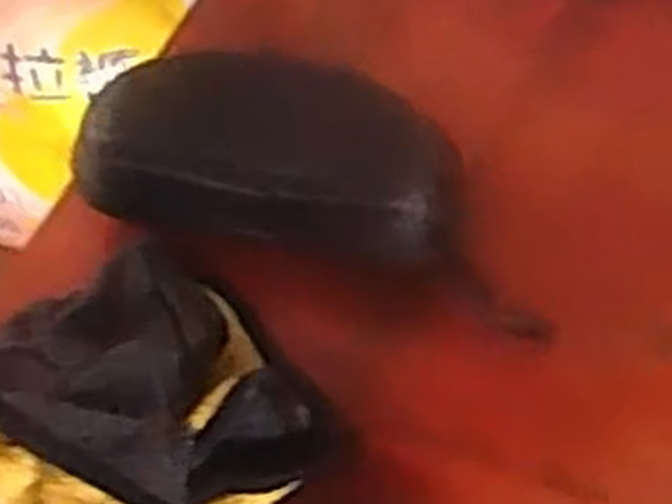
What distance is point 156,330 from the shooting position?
47.1 centimetres

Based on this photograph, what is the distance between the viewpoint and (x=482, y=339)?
19.09 inches

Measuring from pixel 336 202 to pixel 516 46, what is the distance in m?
0.139

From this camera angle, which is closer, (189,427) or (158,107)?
(189,427)

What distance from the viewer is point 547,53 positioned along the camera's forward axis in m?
0.572

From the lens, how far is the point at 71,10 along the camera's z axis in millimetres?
843

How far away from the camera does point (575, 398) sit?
48.0 cm

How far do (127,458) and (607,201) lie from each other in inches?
9.43

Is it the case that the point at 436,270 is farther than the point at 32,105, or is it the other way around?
the point at 32,105

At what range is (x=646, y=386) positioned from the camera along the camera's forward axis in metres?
0.481

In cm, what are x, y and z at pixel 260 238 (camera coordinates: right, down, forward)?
(-3.0, -0.5, 50.0)

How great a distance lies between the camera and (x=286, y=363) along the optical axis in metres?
0.486

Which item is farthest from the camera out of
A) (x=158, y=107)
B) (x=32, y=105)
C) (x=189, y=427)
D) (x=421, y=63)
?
(x=32, y=105)

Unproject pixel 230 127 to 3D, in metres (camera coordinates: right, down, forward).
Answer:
(-0.041, -0.049, 0.502)

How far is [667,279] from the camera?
50.6 centimetres

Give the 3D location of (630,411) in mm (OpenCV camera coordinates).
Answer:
(118, 64, 476)

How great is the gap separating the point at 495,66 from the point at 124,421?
0.253 m

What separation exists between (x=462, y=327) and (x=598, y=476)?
81 millimetres

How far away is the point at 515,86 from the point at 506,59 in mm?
15

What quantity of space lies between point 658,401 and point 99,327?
8.65 inches

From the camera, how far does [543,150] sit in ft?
1.793

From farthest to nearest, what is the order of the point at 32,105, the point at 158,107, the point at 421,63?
the point at 32,105 > the point at 421,63 > the point at 158,107

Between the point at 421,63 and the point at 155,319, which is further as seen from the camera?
the point at 421,63
